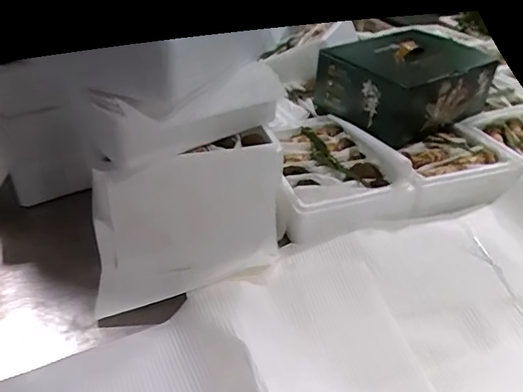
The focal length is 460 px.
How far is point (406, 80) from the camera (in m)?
0.889
